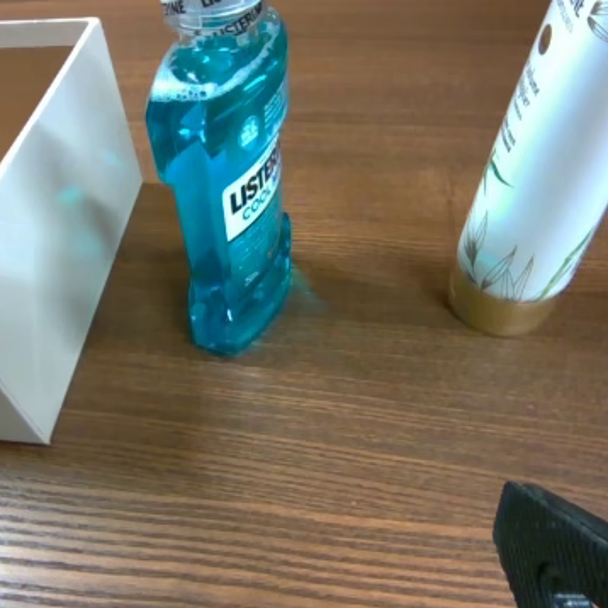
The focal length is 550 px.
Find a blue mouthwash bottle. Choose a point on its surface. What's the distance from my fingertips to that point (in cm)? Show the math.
Where the fingertips would meet: pixel (245, 505), depth ~ 9.5 cm
Blue mouthwash bottle: pixel (219, 95), depth ~ 17.3 cm
Ahead = object depth - fingertip depth = 17.3 - 9.5 = 7.8 cm
Right of the fingertips ~ -0.8 cm
Down from the fingertips ~ -10.0 cm
Straight-line distance = sqrt(ahead**2 + right**2 + down**2) = sqrt(7.8**2 + (-0.8)**2 + (-10.0)**2) = 12.7 cm
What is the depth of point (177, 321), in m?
0.277
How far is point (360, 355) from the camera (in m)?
0.256
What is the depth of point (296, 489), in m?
0.218
